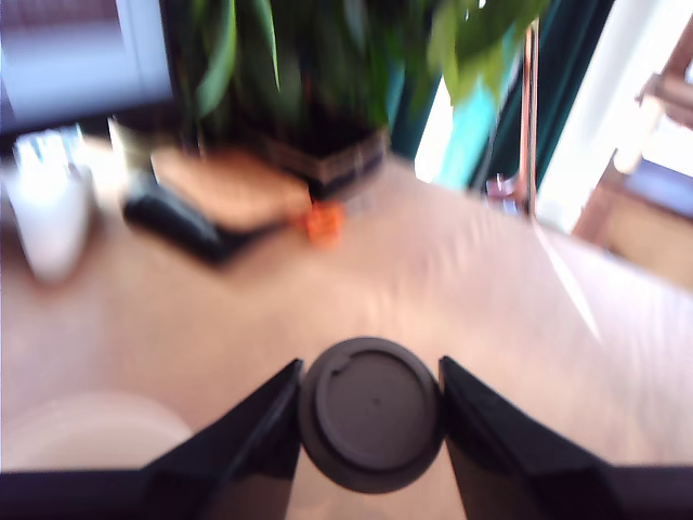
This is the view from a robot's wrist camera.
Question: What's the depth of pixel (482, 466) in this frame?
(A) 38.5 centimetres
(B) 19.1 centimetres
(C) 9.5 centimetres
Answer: C

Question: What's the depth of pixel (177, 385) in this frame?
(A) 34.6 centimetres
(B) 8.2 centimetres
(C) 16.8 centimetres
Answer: A

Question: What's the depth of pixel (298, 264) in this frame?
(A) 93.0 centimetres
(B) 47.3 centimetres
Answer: B

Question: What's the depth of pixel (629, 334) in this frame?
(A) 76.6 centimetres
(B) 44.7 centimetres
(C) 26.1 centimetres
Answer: B

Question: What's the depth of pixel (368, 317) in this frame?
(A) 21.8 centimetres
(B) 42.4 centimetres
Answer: B

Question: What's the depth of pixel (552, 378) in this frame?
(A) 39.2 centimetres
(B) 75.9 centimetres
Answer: A

